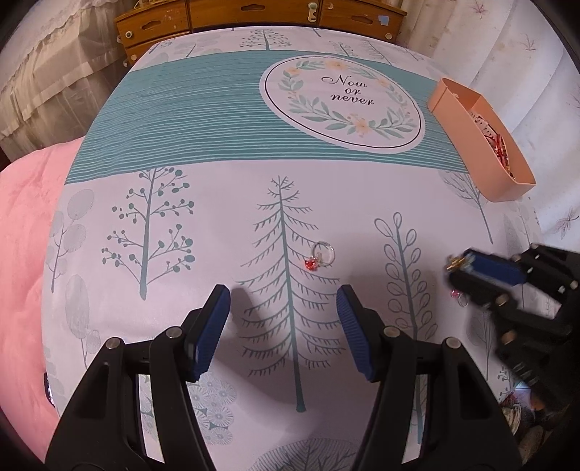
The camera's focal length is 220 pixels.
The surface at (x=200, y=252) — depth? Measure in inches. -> 5.5 inches
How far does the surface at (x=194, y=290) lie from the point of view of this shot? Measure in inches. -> 5.1 inches
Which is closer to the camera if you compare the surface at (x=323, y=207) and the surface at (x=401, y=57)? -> The surface at (x=323, y=207)
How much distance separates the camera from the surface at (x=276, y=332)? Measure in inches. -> 4.9 inches
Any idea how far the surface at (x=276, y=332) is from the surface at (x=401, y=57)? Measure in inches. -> 20.2 inches
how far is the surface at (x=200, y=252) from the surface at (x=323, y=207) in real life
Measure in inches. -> 3.6 inches
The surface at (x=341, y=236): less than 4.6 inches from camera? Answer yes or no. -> No
